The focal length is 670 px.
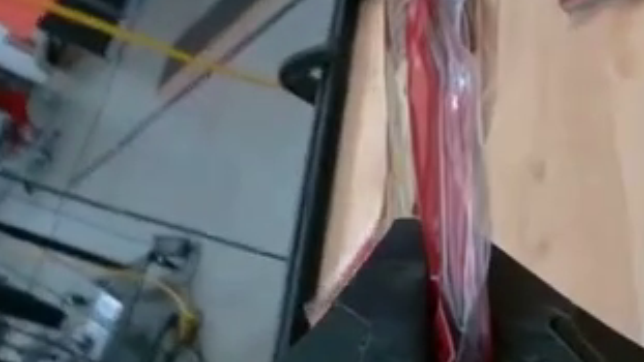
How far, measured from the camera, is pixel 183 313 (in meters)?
2.677

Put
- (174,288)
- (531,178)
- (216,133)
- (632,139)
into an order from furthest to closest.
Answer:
1. (216,133)
2. (174,288)
3. (531,178)
4. (632,139)

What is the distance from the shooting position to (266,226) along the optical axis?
8.151 feet

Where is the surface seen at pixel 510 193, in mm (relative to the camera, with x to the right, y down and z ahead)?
(110, 7, 384)

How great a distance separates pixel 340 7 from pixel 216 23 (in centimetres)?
358.4

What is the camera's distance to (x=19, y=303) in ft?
9.564

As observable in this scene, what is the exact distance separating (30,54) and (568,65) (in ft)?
19.255

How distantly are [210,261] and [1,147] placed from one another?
119.72 inches

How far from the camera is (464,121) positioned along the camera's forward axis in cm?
8.0

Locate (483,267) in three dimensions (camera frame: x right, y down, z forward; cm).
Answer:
(1.9, 1.0, 7.7)

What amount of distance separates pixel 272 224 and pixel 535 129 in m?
2.091

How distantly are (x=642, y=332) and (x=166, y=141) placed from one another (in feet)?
12.194

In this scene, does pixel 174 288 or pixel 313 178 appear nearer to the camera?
pixel 313 178

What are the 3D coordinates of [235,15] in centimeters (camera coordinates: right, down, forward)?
(-49.0, -95.0, 382.9)

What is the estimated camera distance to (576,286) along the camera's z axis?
0.322m

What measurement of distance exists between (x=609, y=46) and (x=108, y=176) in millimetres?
4429

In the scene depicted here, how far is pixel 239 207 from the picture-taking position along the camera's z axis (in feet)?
8.970

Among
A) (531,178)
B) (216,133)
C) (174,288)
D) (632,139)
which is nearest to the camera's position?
(632,139)

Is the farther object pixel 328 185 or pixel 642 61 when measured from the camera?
pixel 328 185

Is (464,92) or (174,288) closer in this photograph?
(464,92)

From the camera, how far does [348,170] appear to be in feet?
1.762

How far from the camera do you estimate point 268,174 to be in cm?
264.8

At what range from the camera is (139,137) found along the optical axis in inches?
170.79
